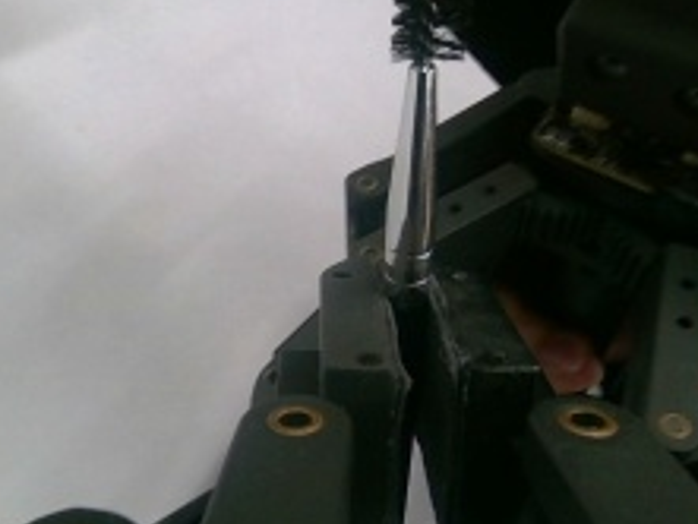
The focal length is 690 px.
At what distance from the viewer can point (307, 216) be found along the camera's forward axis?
28.0cm

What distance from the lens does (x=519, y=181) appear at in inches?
6.62

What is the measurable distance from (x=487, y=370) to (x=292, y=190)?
21.1 cm

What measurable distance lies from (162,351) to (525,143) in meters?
0.119

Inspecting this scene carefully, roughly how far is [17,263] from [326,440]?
0.488ft

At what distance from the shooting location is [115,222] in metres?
0.217

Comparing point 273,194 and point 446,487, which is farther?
point 273,194

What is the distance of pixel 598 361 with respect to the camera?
0.182 meters

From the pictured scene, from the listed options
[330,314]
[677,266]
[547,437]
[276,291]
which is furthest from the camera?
[276,291]

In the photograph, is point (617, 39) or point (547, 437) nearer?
point (547, 437)

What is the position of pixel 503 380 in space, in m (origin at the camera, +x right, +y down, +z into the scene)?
(0.018, 0.014, 0.079)

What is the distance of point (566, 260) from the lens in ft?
0.567

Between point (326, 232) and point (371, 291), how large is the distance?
0.178 meters

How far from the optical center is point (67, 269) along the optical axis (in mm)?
197

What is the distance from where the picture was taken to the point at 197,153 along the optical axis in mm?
257

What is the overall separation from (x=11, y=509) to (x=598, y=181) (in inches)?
6.16

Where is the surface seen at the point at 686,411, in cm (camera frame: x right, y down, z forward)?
(6.1, 2.7, 12.4)

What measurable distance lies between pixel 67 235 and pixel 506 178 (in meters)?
0.127

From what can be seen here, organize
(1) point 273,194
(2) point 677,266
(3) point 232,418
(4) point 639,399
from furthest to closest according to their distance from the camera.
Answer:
(1) point 273,194 → (3) point 232,418 → (2) point 677,266 → (4) point 639,399

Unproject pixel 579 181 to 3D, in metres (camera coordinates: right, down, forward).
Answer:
(0.054, -0.019, 0.164)

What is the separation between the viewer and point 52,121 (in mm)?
220

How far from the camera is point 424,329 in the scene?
0.331 feet

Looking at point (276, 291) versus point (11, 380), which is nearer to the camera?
point (11, 380)
